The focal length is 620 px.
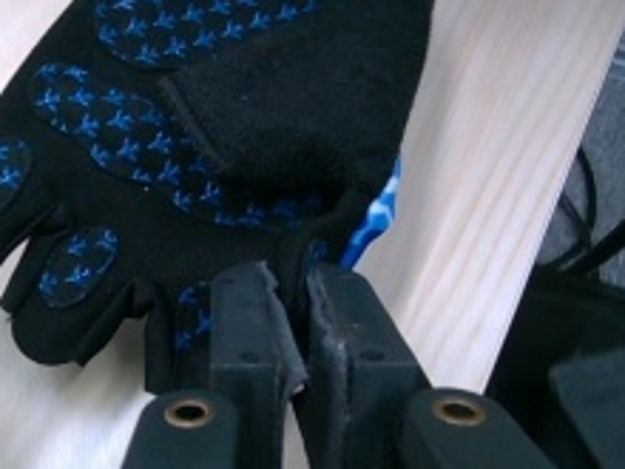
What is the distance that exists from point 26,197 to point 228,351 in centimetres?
4.8

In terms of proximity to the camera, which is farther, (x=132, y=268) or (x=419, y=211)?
(x=419, y=211)

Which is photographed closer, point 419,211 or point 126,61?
point 126,61

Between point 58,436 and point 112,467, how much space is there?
1.3 cm

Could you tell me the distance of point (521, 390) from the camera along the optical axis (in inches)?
8.51

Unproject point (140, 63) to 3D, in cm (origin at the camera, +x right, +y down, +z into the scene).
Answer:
(-3.3, -3.2, 11.5)

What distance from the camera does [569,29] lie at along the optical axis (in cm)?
19.1

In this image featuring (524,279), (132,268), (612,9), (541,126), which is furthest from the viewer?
(612,9)

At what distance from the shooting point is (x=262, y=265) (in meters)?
0.095

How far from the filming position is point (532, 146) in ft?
0.541

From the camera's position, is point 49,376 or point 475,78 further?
point 475,78

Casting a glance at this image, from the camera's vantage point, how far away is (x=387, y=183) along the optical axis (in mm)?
103

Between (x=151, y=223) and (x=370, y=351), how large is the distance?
4.5 cm

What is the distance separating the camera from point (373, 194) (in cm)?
10.0

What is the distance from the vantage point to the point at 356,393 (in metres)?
0.072

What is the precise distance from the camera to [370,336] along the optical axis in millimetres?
77

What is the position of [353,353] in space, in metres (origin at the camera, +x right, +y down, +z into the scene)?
(0.005, 0.014, 0.073)

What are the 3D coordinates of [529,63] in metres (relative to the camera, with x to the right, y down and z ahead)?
(0.059, -0.047, 0.182)

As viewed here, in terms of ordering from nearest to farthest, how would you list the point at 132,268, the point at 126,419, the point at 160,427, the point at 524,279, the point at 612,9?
the point at 160,427 < the point at 132,268 < the point at 126,419 < the point at 524,279 < the point at 612,9

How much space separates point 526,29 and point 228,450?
0.168 meters

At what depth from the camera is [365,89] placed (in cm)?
10.8

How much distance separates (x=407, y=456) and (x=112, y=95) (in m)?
0.081

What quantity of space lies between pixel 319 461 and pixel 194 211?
0.045 m
